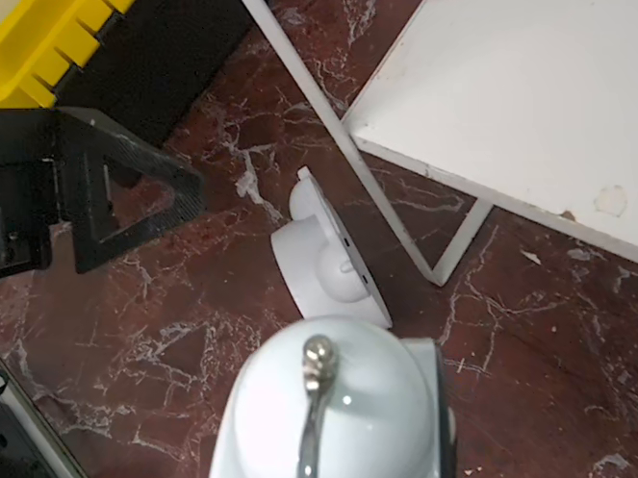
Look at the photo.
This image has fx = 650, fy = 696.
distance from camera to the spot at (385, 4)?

Roughly 592 millimeters.

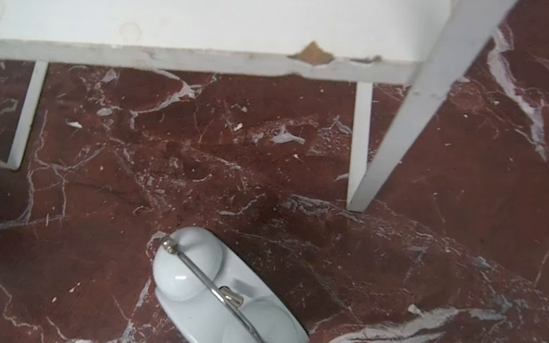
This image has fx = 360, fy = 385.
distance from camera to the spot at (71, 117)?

Roughly 310 millimeters.

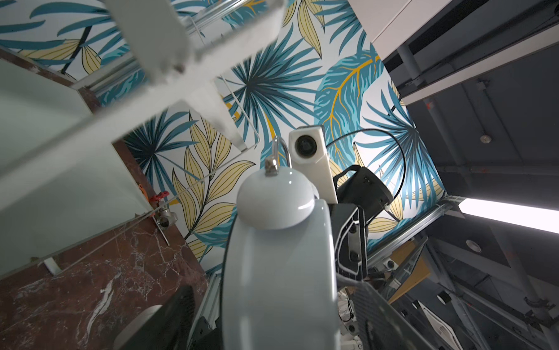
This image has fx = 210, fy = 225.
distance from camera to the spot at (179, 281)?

Roughly 561 millimeters.

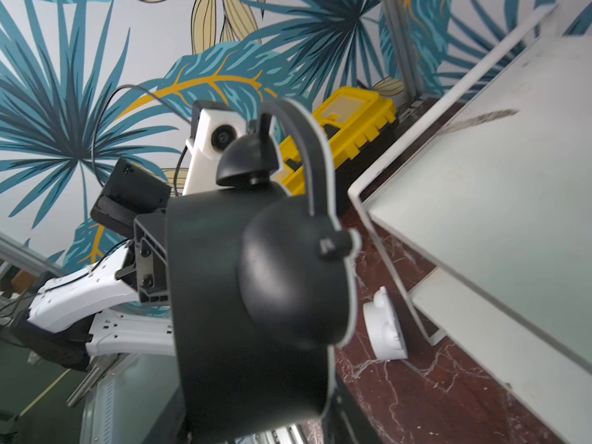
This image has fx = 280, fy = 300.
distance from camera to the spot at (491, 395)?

Roughly 409 millimeters.

